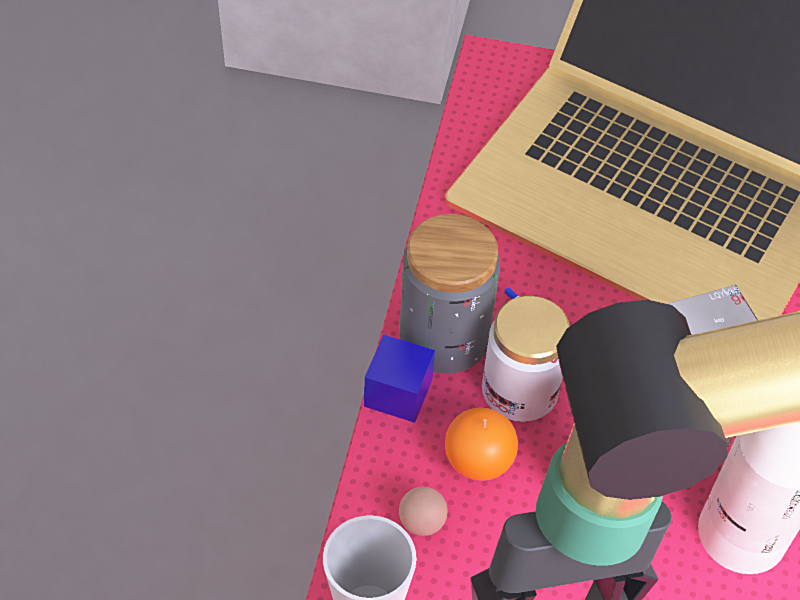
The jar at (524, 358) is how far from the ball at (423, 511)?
15.4 centimeters.
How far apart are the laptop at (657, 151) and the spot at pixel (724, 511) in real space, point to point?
45.3 centimeters.
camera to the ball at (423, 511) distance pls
107.9 centimeters.
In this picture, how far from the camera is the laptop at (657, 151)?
136.5 centimeters.
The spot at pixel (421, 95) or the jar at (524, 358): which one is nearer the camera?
The jar at (524, 358).
